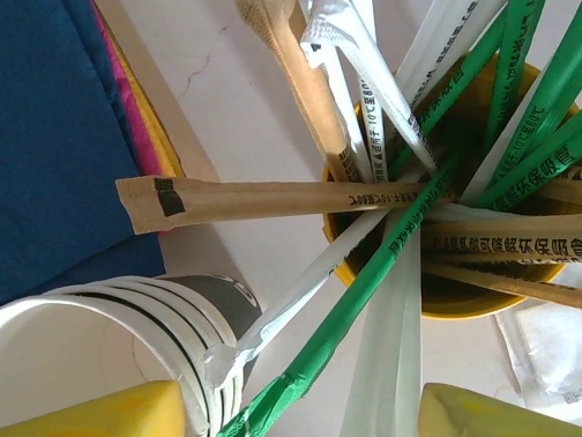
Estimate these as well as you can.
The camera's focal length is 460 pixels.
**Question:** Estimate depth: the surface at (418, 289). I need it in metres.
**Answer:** ~0.160 m.

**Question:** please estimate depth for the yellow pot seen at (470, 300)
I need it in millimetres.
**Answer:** ~171 mm.

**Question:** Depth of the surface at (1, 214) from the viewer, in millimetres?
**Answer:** ~242 mm.

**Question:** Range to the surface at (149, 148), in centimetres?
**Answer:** ~23.7 cm.

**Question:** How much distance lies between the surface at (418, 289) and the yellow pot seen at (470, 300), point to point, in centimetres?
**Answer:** ~2.7 cm.

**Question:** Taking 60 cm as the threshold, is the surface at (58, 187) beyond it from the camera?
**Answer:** No.

